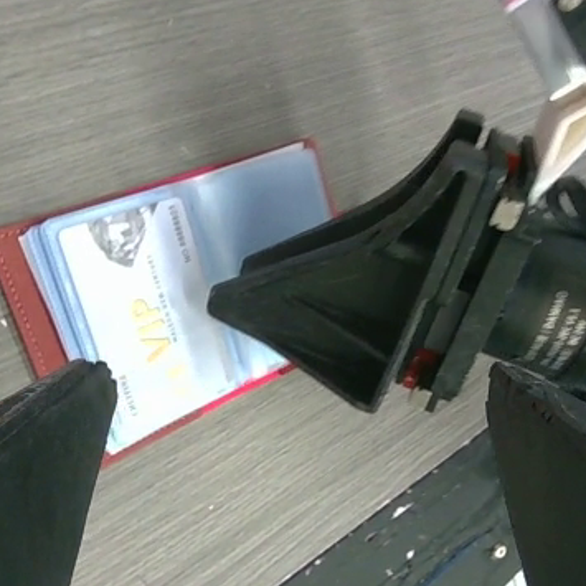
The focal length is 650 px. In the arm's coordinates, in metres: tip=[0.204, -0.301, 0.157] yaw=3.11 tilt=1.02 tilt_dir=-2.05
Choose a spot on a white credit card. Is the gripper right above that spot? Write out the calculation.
White credit card: pixel (132, 261)
Spot straight below the gripper: (108, 344)
Error right in the picture ≈ 0.010 m
Error up in the picture ≈ 0.033 m
Picture right, in the arm's axes = (cos(yaw), sin(yaw)) = (cos(3.11), sin(3.11)) = (-1.000, 0.032)
Picture up, in the arm's axes = (-sin(yaw), cos(yaw)) = (-0.032, -1.000)
Move = error right · picture right + error up · picture up = 0.010 · (-1.000, 0.032) + 0.033 · (-0.032, -1.000) = (-0.011, -0.033) m
New position = tip + move = (0.204, -0.301) + (-0.011, -0.033) = (0.193, -0.334) m
Length of the move = √((-0.011)² + (-0.033)²) = 0.035 m
Lined up (within 0.02 m)? 0.035 ≥ 0.02, so no
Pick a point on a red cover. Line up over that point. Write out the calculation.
Red cover: pixel (18, 286)
Spot straight below the gripper: (108, 344)
Error right in the picture ≈ -0.032 m
Error up in the picture ≈ 0.023 m
Picture right, in the arm's axes = (cos(yaw), sin(yaw)) = (cos(3.11), sin(3.11)) = (-1.000, 0.032)
Picture up, in the arm's axes = (-sin(yaw), cos(yaw)) = (-0.032, -1.000)
Move = error right · picture right + error up · picture up = -0.032 · (-1.000, 0.032) + 0.023 · (-0.032, -1.000) = (0.031, -0.024) m
New position = tip + move = (0.204, -0.301) + (0.031, -0.024) = (0.235, -0.325) m
Length of the move = √(0.031² + (-0.024)²) = 0.039 m
Lined up to begin with (within 0.02 m)? 0.039 ≥ 0.02, so no
